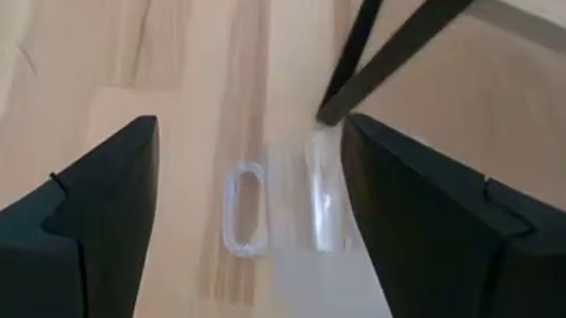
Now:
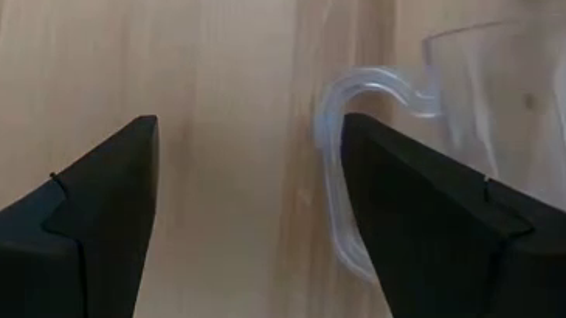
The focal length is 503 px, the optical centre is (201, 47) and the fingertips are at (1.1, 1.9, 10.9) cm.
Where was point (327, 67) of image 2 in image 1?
[231, 161]
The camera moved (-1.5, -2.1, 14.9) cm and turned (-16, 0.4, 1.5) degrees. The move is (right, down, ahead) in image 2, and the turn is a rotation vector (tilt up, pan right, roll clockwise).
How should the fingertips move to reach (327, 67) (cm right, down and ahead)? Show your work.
Same point in image 1: (231, 161)
Lens distortion: small
Without the rotation = (231, 161) rotated by (16, -0.4, -1.5) degrees = (228, 18)
Parallax in x = 228 - 327 = -99 px
Pixels from centre = 228 - 201 = 27 px
Depth = (focal length * move right - pixels from centre * move ahead) / parallax = (503 * (-1.5) - 27 * 14.9) / (-99) = (-754.5 - 402.3) / (-99) = -1156.8 / (-99) = 11.7 cm
Right of the camera = (x - centre x) * depth / focal length = (327 - 201) * 11.7 / 503 = 2.9 cm
Down from the camera = (y - centre y) * depth / focal length = (67 - 47) * 11.7 / 503 = 0.5 cm
From the fingertips = (right, down, depth) - fingertips = (2.9, 0.5, 11.7) - (1.1, 1.9, 10.9) = (1.8, -1.4, 0.8) cm
Would the fingertips close on that exact spot? maybe
